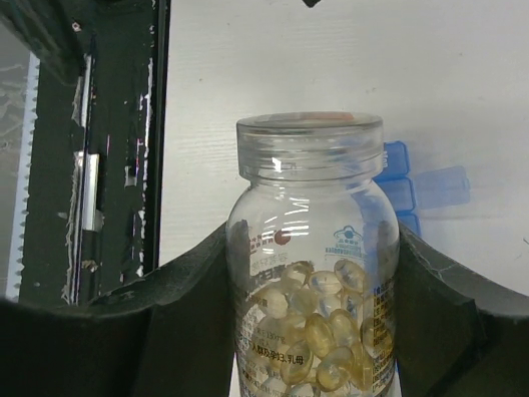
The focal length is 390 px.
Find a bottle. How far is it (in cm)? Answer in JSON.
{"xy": [313, 228], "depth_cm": 9.3}
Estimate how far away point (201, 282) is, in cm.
9.0
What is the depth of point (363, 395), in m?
0.104
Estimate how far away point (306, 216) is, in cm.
9.3
